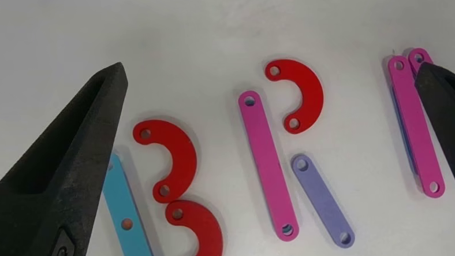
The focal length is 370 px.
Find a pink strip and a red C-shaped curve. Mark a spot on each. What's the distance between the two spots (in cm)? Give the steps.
Pink strip: pixel (250, 102), depth ≈ 33.3 cm
Red C-shaped curve: pixel (155, 131), depth ≈ 32.0 cm
Difference across the image ≈ 8.5 cm
Depth difference = 33.3 − 32.0 = 1.3 cm
Total distance = √(difference across the image² + depth difference²) = √(8.5² + 1.3²) = 8.6 cm
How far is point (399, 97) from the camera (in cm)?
33.7
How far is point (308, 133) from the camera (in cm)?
33.5
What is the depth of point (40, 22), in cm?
33.6
